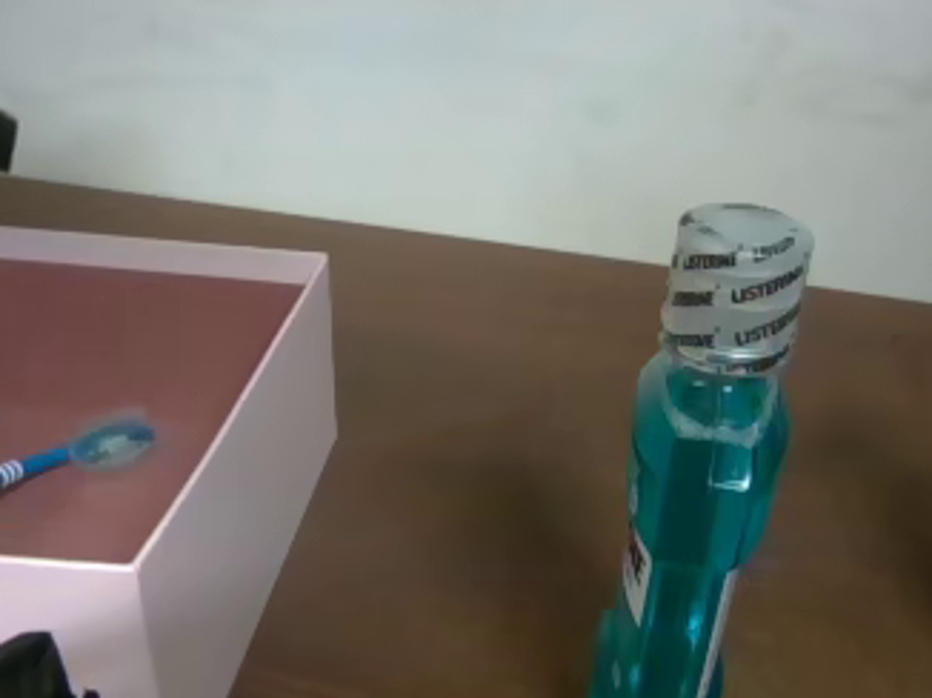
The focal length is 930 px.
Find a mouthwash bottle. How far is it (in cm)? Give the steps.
Location: (710, 433)
Edges: (631, 498), (766, 519)
Apparent span = √((766 - 631)² + (519 - 498)²) = 137 px
Physical span ≈ 3.2 cm
Depth = focal length × physical span / apparent span = 930 × 3.2 / 137 = 21.7 cm
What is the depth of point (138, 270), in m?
0.385
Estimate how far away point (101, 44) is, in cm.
63.9
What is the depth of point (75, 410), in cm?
43.1
